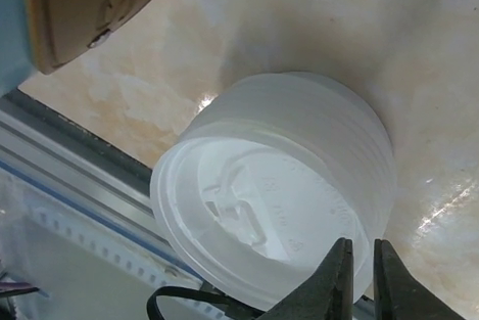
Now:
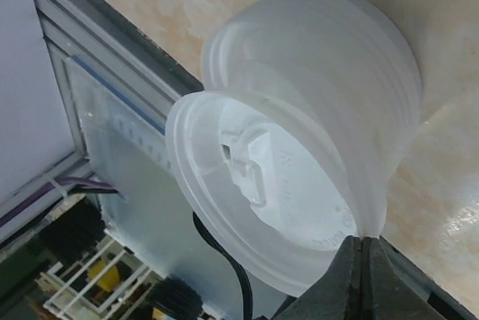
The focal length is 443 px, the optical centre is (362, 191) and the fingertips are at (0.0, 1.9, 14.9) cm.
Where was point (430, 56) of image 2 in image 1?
[396, 116]
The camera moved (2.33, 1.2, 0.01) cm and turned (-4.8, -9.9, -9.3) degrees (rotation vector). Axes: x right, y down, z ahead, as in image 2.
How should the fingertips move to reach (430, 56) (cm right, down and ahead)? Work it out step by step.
Match in image 1: (396, 116)
Lens distortion: small
With the camera's turn undone = (396, 116) rotated by (4.8, 9.9, 9.3) degrees = (491, 88)
Shift in x = 491 - 430 = 61 px
Pixels from centre = 491 - 362 = 129 px
Depth = (focal length × move right - pixels from centre × move ahead) / shift = (443 × 2.33 - 129 × 0.01) / 61 = (1032.19 - 1.29) / 61 = 1030.9 / 61 = 16.9 cm
Right of the camera = (x - centre x) × depth / focal length = (430 - 362) × 16.9 / 443 = 2.6 cm
Down from the camera = (y - centre y) × depth / focal length = (56 - 191) × 16.9 / 443 = -5.2 cm
Offset = (right, down, depth) - fingertips = (2.6, -5.2, 16.9) - (0.0, 1.9, 14.9) = (2.6, -7.1, 2.0) cm
Between the fingers? no
